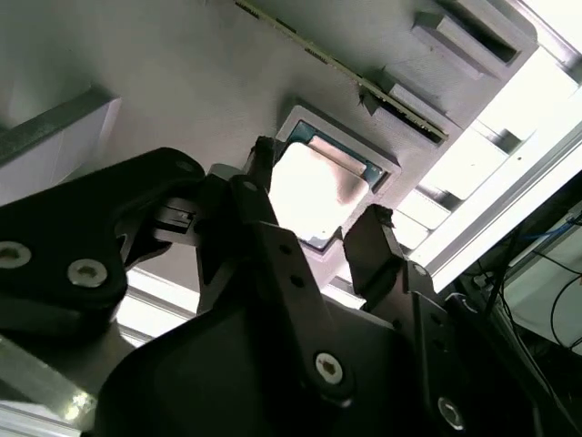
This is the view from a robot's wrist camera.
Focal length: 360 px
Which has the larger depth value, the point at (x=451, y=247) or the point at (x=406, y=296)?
point at (x=451, y=247)
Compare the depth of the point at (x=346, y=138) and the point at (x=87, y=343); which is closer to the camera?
point at (x=87, y=343)
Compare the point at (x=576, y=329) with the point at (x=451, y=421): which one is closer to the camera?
point at (x=451, y=421)
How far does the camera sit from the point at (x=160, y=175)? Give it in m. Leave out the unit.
0.097
